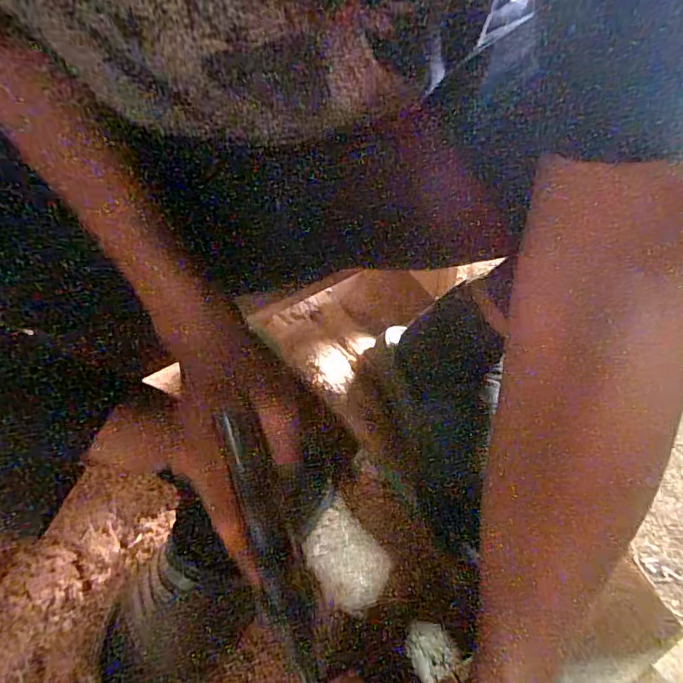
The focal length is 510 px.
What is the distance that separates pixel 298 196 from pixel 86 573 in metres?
0.384

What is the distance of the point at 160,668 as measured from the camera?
401 mm

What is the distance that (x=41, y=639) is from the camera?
0.429 metres

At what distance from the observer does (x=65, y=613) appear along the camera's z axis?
1.440ft

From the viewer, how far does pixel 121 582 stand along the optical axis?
44.6 cm

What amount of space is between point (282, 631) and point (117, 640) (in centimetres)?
13.7

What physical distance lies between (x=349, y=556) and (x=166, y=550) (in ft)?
0.545

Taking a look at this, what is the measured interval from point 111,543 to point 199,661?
141 mm

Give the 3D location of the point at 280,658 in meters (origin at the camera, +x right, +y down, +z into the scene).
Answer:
(-0.051, 0.269, 0.401)

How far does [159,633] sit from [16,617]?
132mm

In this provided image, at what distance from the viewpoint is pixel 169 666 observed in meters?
0.401

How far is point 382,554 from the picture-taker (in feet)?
1.443

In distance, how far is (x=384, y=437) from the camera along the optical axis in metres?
0.482

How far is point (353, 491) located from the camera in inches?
18.68

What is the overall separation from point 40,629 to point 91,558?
66mm

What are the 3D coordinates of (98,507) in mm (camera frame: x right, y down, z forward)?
(-233, 165, 499)

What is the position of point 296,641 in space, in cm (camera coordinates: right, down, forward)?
(-3.8, 25.9, 41.0)

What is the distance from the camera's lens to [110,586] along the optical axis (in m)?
0.447
